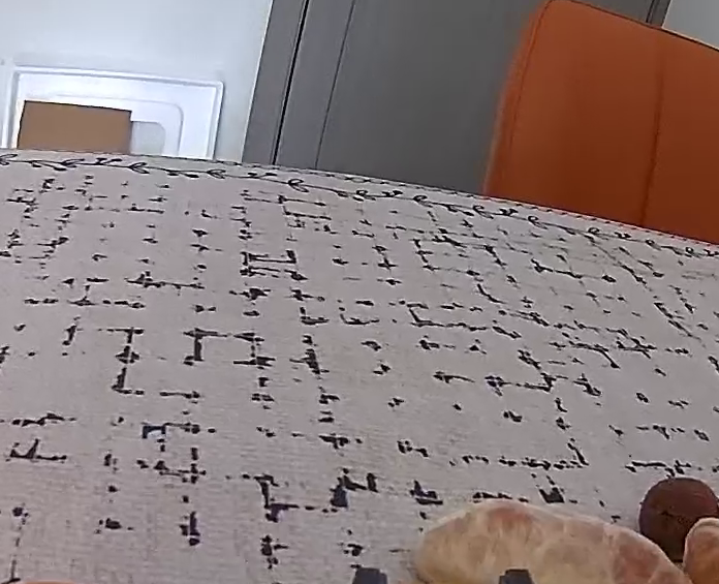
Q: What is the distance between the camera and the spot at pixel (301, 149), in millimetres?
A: 1689
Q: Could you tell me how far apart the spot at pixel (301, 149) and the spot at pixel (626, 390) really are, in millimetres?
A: 1453
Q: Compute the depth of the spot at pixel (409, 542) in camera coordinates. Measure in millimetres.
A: 202
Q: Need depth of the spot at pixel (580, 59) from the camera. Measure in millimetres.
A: 740
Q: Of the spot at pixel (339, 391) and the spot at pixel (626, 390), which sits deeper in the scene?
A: spot at pixel (626, 390)
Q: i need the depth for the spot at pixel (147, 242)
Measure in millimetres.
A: 340
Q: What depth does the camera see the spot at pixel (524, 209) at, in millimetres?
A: 506
